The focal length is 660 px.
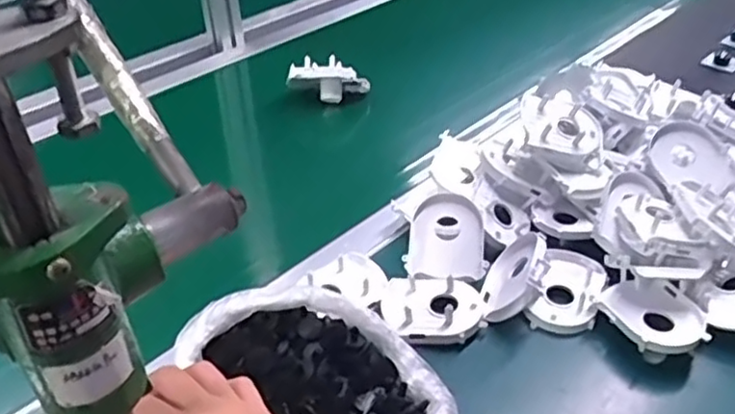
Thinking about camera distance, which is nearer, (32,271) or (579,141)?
(32,271)

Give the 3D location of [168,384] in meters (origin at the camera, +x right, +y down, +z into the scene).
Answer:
(-0.114, 0.102, 0.385)

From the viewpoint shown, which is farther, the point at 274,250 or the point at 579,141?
the point at 274,250

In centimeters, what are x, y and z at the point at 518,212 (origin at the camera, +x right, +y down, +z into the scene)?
(14.2, 0.5, 62.5)

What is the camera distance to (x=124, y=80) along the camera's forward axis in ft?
1.13

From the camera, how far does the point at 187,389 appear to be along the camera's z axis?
38.1 centimetres

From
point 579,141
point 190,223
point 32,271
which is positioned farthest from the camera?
point 579,141

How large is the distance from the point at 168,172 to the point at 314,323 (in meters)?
0.23

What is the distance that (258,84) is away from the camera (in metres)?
1.02

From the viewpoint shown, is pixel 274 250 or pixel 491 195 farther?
pixel 274 250

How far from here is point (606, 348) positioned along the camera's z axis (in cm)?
53.4

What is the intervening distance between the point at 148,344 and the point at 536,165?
725 millimetres

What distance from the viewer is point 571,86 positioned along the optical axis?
2.392 ft

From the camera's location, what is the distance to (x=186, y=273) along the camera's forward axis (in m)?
1.12

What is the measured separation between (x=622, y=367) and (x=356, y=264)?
9.24 inches

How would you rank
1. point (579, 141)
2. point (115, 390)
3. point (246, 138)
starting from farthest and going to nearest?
point (246, 138), point (579, 141), point (115, 390)

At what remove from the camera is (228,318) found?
49.6cm

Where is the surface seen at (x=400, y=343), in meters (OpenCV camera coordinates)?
(0.025, 0.105, 0.513)

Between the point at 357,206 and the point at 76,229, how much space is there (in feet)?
2.80

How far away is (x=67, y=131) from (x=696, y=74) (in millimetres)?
866

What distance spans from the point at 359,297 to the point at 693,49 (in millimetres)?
652

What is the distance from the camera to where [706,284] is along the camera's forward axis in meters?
0.53

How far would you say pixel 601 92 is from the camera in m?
0.69
